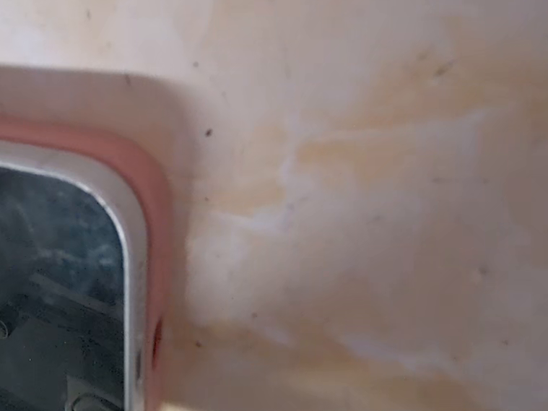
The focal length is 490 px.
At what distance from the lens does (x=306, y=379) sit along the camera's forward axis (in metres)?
0.099

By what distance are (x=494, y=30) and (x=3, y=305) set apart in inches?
3.43

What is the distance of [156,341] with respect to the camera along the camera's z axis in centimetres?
9.3

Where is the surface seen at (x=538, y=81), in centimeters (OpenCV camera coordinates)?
(3.2, -1.5, 7.7)

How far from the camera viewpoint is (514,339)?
9.1 cm

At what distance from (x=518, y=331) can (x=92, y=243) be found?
0.068 meters

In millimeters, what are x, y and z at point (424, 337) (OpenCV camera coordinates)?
(23, 21, 93)

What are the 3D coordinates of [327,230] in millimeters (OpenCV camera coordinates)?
(8, 4, 87)

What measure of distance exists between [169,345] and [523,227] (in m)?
0.062

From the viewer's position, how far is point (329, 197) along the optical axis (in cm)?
8.5

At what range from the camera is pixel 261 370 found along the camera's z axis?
0.324 ft

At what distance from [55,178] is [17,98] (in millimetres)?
23

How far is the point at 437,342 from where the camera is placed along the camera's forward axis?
0.304 ft

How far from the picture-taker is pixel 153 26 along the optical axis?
76mm

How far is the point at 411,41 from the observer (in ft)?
0.248

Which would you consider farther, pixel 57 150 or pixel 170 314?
pixel 170 314

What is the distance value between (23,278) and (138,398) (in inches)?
1.16

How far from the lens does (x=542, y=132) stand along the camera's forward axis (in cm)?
7.9

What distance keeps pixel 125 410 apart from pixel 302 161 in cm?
5.2
